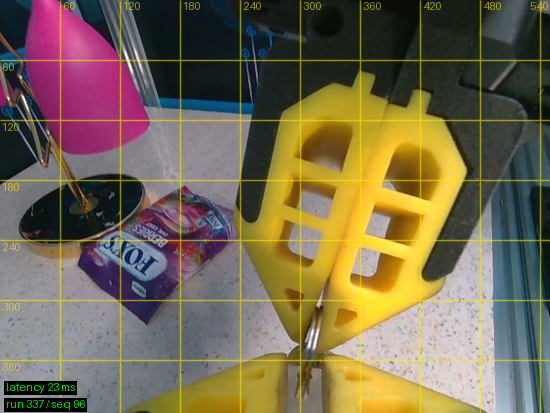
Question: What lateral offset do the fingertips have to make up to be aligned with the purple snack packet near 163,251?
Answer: left by 14.8 centimetres

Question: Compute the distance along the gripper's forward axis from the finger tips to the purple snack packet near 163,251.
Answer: about 27.5 centimetres

